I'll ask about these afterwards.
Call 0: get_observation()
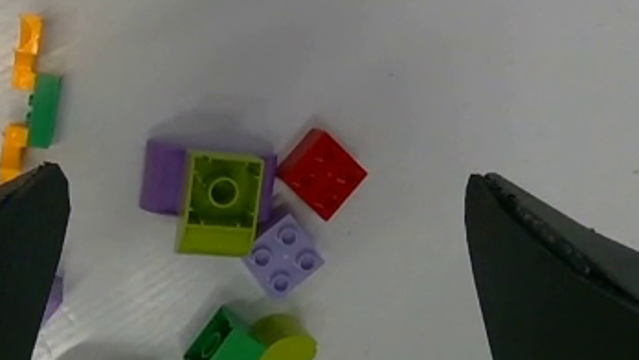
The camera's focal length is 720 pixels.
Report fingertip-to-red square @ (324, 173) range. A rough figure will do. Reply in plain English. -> I estimate 20 centimeters.
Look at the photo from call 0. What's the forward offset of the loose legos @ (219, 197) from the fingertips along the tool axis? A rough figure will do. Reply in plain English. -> I'd say 9 centimeters.
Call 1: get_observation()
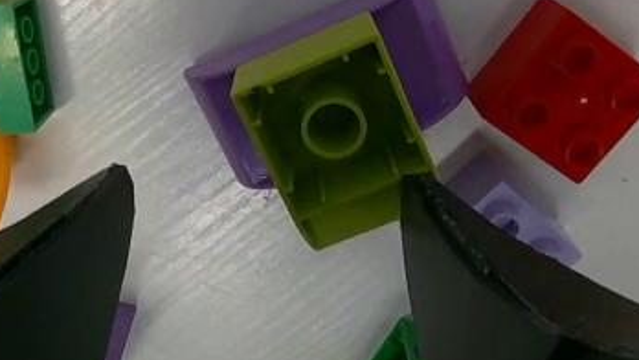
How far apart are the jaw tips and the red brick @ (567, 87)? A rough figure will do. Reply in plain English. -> My estimate: 7 centimeters.
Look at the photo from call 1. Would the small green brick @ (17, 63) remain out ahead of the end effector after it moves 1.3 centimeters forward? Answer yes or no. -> Yes.
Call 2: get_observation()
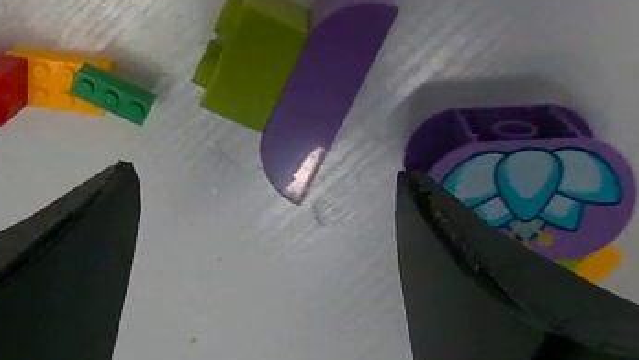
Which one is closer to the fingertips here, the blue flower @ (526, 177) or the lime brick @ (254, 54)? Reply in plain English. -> Closer one's the lime brick.
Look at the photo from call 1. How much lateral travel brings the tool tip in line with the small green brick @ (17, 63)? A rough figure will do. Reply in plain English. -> I'd say 6 centimeters left.
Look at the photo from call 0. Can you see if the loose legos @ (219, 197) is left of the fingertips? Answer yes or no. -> Yes.
